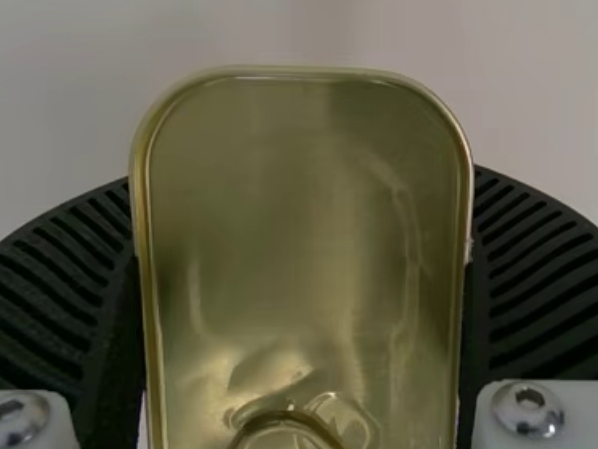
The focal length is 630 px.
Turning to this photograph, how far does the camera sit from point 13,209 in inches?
11.10

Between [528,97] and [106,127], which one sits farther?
[106,127]

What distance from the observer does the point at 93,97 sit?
0.259 metres

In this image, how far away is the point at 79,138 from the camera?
267 millimetres

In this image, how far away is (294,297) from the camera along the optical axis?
110 mm

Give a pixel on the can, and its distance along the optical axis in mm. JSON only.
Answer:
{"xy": [307, 244], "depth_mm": 109}

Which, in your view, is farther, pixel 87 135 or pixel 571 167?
pixel 87 135

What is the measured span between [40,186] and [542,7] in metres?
0.219

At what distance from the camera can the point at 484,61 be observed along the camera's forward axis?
0.762 feet

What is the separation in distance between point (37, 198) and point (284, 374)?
0.666 feet

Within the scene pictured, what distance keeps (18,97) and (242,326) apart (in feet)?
0.652

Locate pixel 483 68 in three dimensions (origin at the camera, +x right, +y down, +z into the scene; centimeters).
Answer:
(7.1, -6.0, 23.3)

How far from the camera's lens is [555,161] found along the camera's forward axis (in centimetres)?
24.2

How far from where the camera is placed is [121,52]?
0.251 metres

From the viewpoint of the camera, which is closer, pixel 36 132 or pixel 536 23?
pixel 536 23

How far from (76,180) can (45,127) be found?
0.99 inches

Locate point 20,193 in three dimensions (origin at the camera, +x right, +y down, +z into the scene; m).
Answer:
(-0.119, -0.014, 0.279)

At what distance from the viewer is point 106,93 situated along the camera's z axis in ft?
0.847
